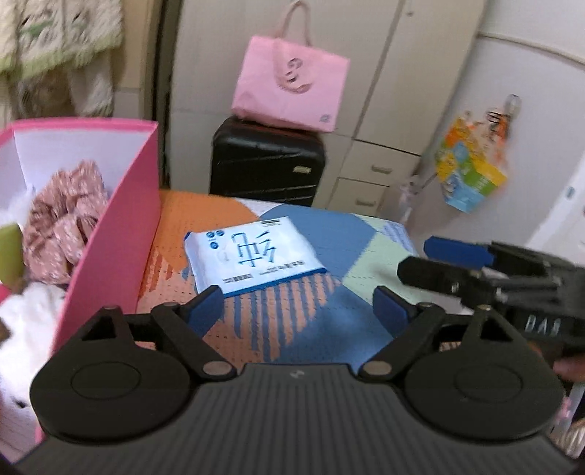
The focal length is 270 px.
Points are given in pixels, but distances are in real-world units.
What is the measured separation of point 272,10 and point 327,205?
2.764 feet

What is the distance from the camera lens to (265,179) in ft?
2.666

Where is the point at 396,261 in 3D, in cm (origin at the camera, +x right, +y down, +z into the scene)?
(12.7, 4.5, 32.3)

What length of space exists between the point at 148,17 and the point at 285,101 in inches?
25.48

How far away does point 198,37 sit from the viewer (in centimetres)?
67.6

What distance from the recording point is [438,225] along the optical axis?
3.085 ft

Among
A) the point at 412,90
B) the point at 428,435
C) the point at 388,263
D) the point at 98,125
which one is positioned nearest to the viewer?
the point at 428,435

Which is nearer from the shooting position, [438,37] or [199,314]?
[199,314]

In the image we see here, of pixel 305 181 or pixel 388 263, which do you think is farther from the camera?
pixel 305 181

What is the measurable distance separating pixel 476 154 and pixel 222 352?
2.622 feet

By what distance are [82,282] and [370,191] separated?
119.5 centimetres

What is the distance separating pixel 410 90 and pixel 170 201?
0.947 m

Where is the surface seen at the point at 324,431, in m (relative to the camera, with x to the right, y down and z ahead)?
(0.005, 0.038, 0.040)

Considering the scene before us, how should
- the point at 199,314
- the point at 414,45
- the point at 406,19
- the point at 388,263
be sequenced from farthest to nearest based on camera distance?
1. the point at 414,45
2. the point at 406,19
3. the point at 388,263
4. the point at 199,314

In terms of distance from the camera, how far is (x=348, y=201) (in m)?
1.219

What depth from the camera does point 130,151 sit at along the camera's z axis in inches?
8.44

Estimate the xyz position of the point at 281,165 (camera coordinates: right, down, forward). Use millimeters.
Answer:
(-40, -177, 788)

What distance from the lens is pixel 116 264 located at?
14.4 cm

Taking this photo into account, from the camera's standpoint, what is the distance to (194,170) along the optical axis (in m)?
1.019

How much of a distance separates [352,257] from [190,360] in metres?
0.263

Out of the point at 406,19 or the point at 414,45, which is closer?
the point at 406,19

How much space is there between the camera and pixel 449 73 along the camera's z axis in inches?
32.10

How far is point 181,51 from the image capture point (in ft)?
2.282
